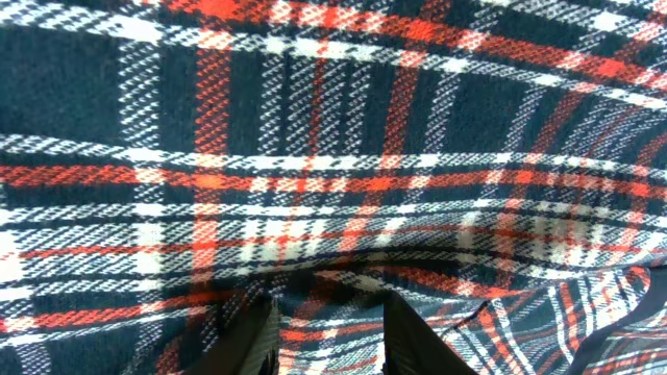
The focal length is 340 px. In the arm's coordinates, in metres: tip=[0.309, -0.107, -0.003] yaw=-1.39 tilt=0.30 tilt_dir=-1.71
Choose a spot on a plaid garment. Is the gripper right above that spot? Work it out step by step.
Plaid garment: at (311, 154)
Going straight down, the gripper lands at: (331, 308)
Gap right in the image ≈ -0.005 m
Gap up in the image ≈ 0.048 m
Image right, in the arm's axes = (cos(yaw), sin(yaw)) = (cos(-1.39), sin(-1.39)) = (0.180, -0.984)
Image up, in the arm's axes = (-sin(yaw), cos(yaw)) = (0.984, 0.180)
Move = gap right × image right + gap up × image up = -0.005 × (0.180, -0.984) + 0.048 × (0.984, 0.180) = (0.046, 0.014) m
New position = tip + move = (0.309, -0.107) + (0.046, 0.014) = (0.355, -0.093) m
Length of the move = √(0.046² + 0.014²) = 0.048 m
Lined up (within 0.02 m)? 0.048 ≥ 0.02, so no
